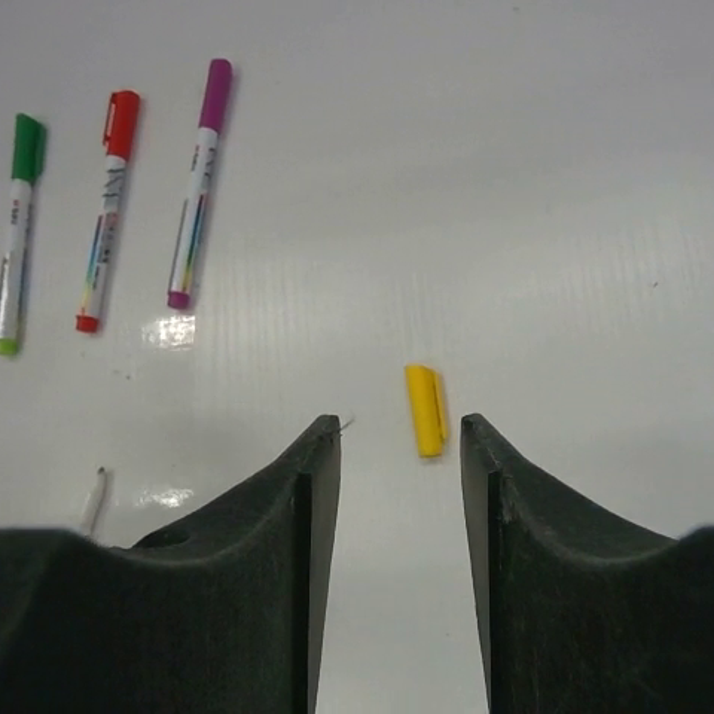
If the yellow cap at (x=426, y=390) were moved halfway toward the red cap at (x=124, y=103), would it then be left of the red cap at (x=124, y=103) in the camera's view?
no
Which side of the yellow cap at (x=426, y=390) needs a block so the red cap at (x=124, y=103) can't slide sideways into it, left or right, from the camera's view?
left
